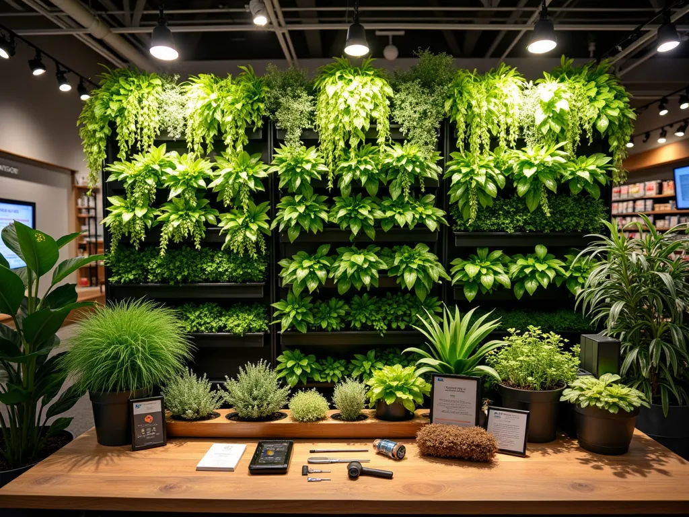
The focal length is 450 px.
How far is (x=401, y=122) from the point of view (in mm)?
3307

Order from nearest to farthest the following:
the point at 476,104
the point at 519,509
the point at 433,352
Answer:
the point at 519,509 → the point at 433,352 → the point at 476,104

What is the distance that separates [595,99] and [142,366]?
3449 mm

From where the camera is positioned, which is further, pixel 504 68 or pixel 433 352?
pixel 504 68

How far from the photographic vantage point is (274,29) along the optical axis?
5492 mm

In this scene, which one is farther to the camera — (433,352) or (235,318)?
(235,318)

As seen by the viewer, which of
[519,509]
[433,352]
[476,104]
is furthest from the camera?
[476,104]

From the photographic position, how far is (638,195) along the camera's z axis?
986cm

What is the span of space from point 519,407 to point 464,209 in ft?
4.97

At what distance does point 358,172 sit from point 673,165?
29.4 feet

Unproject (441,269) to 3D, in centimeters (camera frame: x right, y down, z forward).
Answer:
(70, 8, 332)

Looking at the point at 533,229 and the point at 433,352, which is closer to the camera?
the point at 433,352

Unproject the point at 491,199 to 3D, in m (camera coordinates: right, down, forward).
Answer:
(1.07, -0.43, 3.31)

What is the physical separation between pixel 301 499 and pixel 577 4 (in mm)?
7216

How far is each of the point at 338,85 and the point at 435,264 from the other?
1.44 meters

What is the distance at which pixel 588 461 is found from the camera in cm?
212

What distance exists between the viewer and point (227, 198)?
3.26 metres

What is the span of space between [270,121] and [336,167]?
2.16 ft

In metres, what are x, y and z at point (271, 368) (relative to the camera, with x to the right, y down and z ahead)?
(-0.60, 0.90, 3.72)

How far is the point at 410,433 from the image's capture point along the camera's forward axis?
7.97 feet

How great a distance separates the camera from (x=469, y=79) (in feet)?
10.7

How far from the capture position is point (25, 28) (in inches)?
245

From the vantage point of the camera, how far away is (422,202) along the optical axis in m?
3.36
